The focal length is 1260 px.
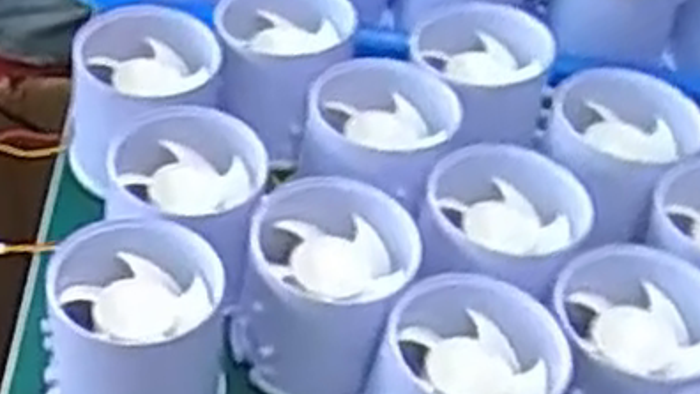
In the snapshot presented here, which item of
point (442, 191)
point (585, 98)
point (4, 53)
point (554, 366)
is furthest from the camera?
point (4, 53)

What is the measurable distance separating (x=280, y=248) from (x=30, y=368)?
0.287ft

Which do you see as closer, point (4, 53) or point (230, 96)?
point (230, 96)

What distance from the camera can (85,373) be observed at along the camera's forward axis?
0.383 meters

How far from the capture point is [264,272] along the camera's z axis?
382 mm

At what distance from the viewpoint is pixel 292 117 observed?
462mm

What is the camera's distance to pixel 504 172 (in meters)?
0.427

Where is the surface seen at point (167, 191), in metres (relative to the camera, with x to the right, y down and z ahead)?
(-0.061, -0.002, 0.419)

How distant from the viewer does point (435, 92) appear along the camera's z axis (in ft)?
1.478

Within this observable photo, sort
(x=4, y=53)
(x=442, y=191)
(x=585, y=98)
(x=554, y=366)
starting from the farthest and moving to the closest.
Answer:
(x=4, y=53), (x=585, y=98), (x=442, y=191), (x=554, y=366)

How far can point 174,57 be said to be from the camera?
46.4cm

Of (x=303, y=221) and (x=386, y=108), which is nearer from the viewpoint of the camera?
(x=303, y=221)

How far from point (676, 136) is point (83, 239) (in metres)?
0.218

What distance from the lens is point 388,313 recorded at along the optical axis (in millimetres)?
370

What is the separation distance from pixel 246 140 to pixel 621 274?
12.8cm

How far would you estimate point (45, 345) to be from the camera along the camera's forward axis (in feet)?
1.257

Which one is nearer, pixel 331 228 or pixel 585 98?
pixel 331 228

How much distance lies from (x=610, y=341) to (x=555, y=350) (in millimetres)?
24

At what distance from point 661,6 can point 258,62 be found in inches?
7.15

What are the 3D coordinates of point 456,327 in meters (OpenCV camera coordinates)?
(0.032, 0.039, 0.378)

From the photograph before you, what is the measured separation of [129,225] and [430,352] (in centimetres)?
9.8

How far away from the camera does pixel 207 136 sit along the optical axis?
42.4cm

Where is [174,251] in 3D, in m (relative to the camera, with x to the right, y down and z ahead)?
(-0.053, 0.017, 0.380)
